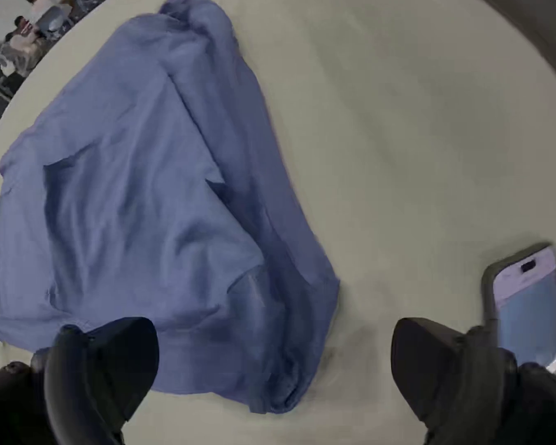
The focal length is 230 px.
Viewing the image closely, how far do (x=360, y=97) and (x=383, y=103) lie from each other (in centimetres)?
1.9

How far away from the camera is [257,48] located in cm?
17.4

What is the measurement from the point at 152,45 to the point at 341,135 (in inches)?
9.41

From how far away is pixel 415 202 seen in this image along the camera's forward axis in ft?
0.471

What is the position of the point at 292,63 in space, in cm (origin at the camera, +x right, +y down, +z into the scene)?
(1.3, -13.1, 16.4)

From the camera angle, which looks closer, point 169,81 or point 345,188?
point 345,188

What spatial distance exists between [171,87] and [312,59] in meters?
0.128

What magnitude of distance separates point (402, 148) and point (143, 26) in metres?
0.323

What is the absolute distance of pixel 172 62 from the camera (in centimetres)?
18.2

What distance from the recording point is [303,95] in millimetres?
158

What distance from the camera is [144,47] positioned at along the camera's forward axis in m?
0.193

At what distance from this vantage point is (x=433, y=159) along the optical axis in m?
0.143

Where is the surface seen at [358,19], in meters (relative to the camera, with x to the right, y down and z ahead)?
(0.081, -0.198, 0.164)

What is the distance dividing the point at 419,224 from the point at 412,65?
138mm

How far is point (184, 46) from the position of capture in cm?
18.2

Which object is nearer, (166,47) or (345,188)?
(345,188)

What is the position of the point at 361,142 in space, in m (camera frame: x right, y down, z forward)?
(0.058, -0.055, 0.151)

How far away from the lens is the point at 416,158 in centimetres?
14.5

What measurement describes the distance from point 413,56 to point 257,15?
169mm

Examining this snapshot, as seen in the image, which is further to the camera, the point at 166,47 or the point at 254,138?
the point at 166,47

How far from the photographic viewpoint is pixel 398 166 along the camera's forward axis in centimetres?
14.7
